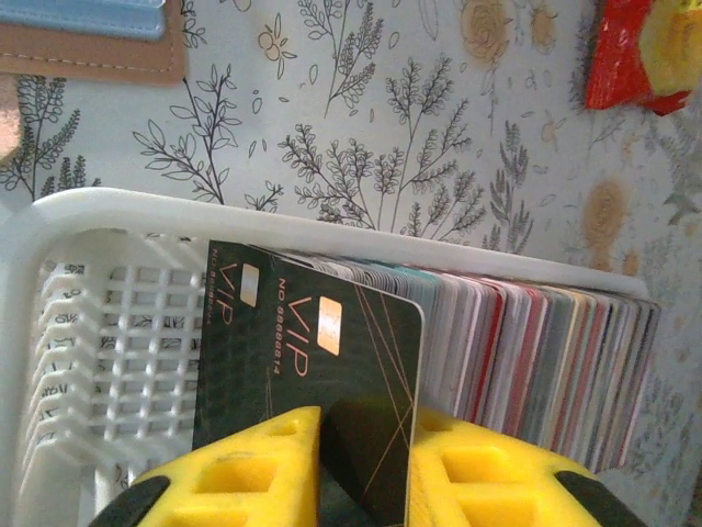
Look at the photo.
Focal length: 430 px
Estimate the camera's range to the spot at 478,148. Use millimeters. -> Somewhere near 195 mm.
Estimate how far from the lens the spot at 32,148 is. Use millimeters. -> That's 113 mm.
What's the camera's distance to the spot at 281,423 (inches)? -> It's about 3.2 in away.
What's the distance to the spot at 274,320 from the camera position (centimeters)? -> It's 10.4 cm away.
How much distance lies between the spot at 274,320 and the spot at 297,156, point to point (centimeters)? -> Approximately 7.0 cm.
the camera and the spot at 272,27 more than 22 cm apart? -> nope
